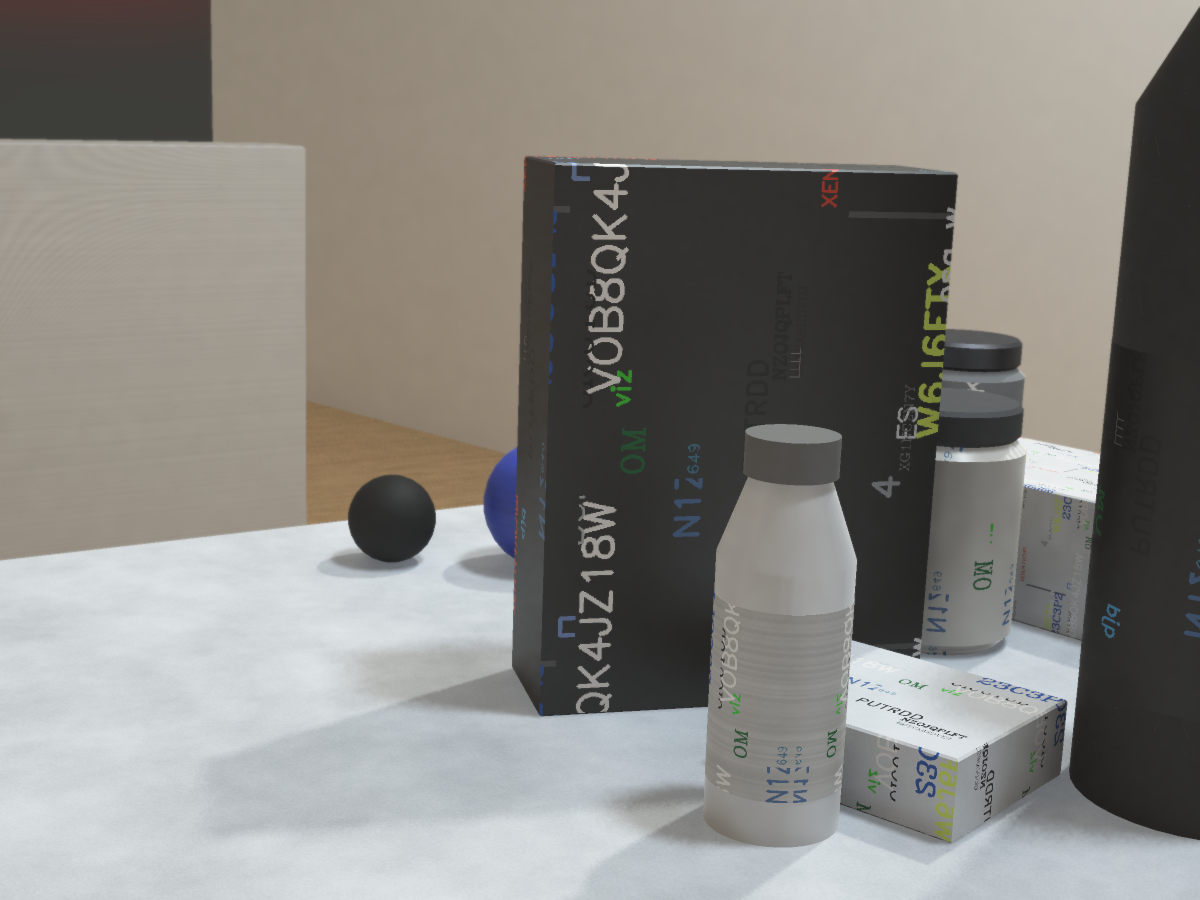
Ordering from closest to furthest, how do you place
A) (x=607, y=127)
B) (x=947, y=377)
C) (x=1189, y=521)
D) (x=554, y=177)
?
(x=1189, y=521) < (x=554, y=177) < (x=947, y=377) < (x=607, y=127)

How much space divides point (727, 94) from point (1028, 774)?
3503 millimetres

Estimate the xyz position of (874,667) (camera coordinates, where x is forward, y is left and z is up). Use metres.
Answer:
(0.607, -0.100, -0.079)

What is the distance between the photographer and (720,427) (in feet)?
2.03

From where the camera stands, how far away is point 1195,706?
53.3 cm

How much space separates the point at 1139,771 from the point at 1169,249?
0.559 feet

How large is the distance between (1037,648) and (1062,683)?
0.144 feet

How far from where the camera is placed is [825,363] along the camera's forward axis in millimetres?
623

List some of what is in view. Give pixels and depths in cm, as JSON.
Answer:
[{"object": "box", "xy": [943, 743], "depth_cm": 53.8}]

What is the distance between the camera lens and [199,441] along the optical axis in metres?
2.92

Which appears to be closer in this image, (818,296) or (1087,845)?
(1087,845)

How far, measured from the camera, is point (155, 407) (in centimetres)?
286.8

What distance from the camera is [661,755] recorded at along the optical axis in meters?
0.59

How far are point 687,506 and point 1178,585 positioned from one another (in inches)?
7.03

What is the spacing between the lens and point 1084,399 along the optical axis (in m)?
3.36

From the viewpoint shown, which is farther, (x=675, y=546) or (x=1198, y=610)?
(x=675, y=546)

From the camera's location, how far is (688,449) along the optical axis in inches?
24.31

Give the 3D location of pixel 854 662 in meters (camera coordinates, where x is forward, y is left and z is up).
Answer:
(0.612, -0.093, -0.078)
